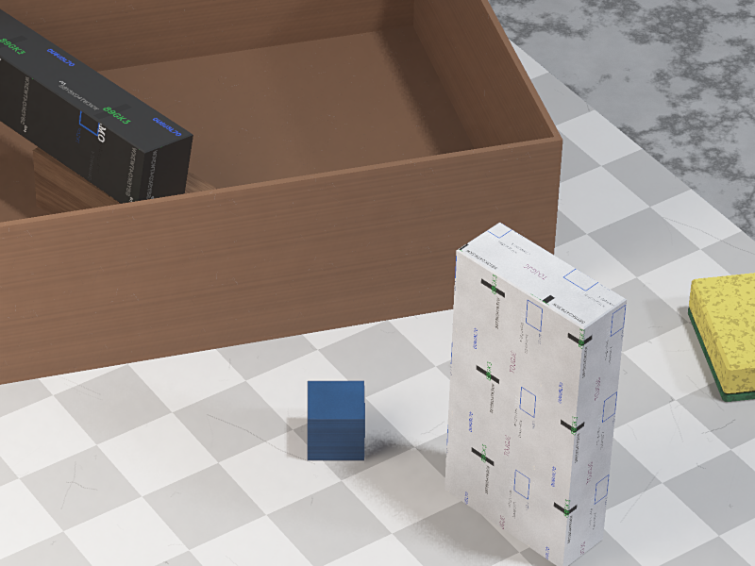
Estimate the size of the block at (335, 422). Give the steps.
Physical size: about 4.6 cm
Opposite edges: (335, 381), (335, 459)
Apparent size = 459 - 381 = 78 px
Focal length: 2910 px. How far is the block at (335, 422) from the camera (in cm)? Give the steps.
Depth = focal length * physical size / apparent size = 2910 * 4.6 / 78 = 171.6 cm
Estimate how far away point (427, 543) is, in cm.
165.0
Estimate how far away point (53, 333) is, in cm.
173.1
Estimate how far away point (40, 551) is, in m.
1.639
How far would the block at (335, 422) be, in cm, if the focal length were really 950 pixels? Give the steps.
Depth = focal length * physical size / apparent size = 950 * 4.6 / 78 = 56.0 cm
